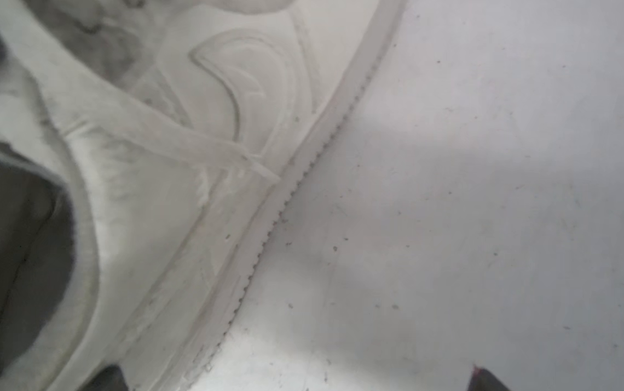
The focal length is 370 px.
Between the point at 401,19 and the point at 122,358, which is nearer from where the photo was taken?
the point at 122,358

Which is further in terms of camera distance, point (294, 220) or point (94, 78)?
point (294, 220)

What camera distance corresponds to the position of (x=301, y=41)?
148 mm

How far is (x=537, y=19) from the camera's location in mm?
155

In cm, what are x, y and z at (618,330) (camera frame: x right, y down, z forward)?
(10.7, 4.4, 13.5)

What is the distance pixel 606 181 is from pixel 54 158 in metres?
0.18

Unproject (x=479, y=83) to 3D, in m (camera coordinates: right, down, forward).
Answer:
(0.070, -0.044, 0.156)

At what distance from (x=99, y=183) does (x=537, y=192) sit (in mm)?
150

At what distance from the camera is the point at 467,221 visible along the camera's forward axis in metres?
0.15

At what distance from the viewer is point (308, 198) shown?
161 millimetres

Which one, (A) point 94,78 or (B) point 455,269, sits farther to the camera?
(B) point 455,269

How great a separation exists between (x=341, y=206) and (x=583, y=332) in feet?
0.31

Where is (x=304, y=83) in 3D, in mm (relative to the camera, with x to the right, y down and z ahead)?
(-3, -43, 148)

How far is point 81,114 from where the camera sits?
0.08 metres

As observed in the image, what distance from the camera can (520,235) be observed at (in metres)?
0.14

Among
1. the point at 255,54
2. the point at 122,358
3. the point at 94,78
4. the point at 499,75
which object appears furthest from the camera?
the point at 499,75

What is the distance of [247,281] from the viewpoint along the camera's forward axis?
158 millimetres

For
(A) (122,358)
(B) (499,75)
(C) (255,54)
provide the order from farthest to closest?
(B) (499,75) → (C) (255,54) → (A) (122,358)

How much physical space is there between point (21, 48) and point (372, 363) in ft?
0.47

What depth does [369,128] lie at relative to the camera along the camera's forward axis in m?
0.16

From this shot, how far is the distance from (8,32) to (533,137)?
0.556 feet

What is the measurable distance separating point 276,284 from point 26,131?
105 millimetres

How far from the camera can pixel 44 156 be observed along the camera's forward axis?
0.08 metres
